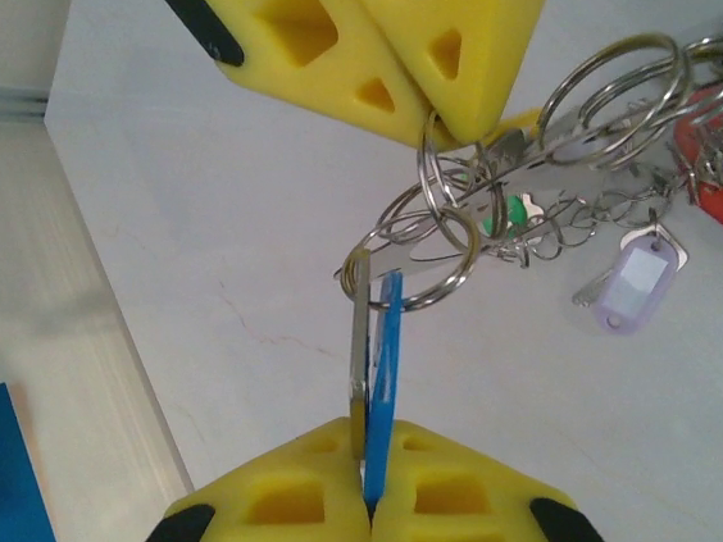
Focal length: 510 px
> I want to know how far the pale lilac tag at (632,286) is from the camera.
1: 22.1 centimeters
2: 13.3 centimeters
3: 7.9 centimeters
1
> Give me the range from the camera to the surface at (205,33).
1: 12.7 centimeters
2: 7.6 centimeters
2
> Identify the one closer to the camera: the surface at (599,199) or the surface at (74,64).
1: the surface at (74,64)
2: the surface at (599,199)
2
